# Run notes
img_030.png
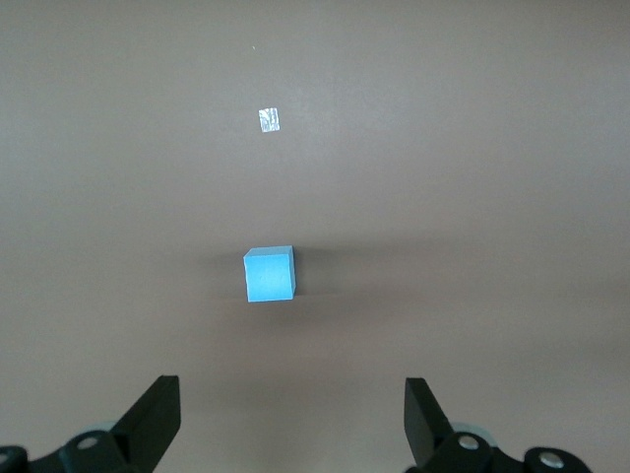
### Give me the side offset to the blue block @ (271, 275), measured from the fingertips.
Roughly 4.9 cm left for the blue block @ (271, 275).

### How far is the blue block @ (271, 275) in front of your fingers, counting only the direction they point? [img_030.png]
Approx. 31.5 cm.

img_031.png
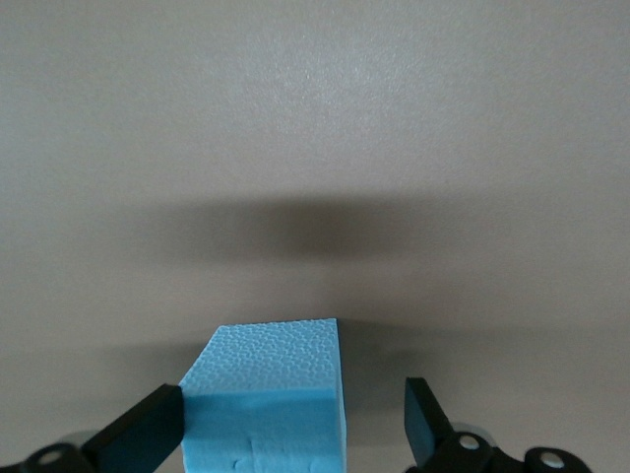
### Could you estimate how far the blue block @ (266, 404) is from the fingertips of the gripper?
Distance is 3.5 cm.

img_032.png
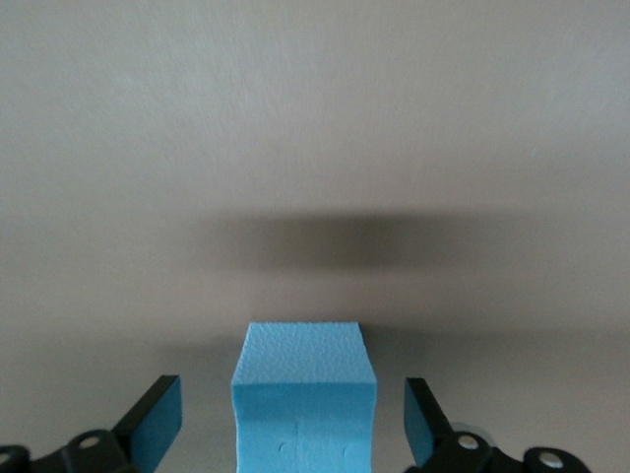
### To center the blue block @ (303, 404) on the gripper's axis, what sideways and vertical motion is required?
0.5 cm right and 0.1 cm down should do it.

